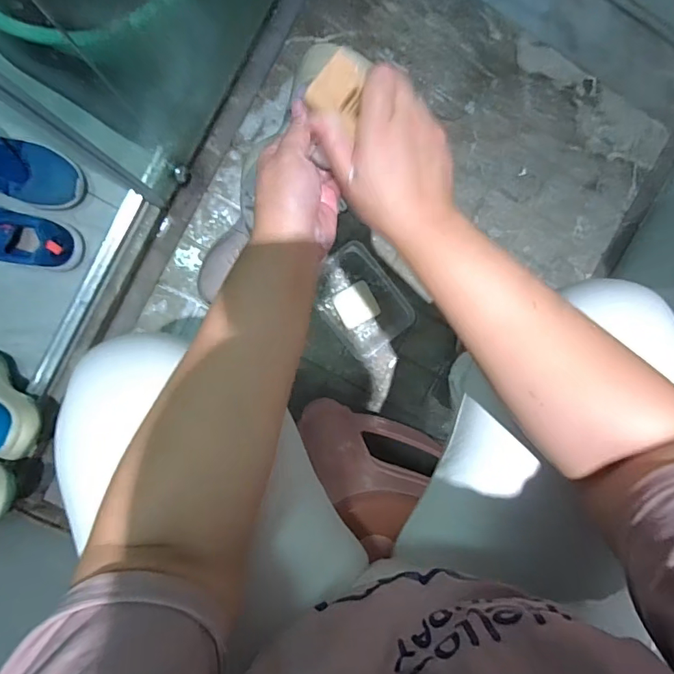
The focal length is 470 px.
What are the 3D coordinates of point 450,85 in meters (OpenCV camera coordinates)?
(0.215, -0.472, 0.900)

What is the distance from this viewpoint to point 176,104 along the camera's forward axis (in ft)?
2.749

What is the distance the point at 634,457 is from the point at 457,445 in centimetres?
19.4

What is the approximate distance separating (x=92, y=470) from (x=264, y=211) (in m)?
0.258

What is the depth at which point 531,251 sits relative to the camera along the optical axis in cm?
93.8

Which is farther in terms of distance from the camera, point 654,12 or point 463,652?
point 654,12

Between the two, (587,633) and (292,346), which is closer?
(587,633)

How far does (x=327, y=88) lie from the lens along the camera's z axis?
361 mm

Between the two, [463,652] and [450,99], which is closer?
[463,652]

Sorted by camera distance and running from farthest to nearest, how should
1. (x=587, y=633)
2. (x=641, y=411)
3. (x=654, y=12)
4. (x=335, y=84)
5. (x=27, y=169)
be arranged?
1. (x=654, y=12)
2. (x=27, y=169)
3. (x=335, y=84)
4. (x=641, y=411)
5. (x=587, y=633)

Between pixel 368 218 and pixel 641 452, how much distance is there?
256mm

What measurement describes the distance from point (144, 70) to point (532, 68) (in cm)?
71.2

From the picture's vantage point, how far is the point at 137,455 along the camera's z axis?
30.6cm

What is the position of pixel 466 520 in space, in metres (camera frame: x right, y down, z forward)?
(0.121, 0.172, 0.433)

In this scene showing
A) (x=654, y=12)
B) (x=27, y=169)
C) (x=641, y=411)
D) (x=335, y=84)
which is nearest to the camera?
(x=641, y=411)

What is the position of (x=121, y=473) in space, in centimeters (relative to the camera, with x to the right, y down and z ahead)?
(-14.1, 9.0, 30.9)

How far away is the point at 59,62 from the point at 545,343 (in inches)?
36.26

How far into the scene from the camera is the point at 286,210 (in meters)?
0.356

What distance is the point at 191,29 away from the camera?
2.688ft

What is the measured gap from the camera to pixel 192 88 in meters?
0.836

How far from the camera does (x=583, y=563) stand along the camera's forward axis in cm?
35.5

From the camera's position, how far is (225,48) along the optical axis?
0.841 meters

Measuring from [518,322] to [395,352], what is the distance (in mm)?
576
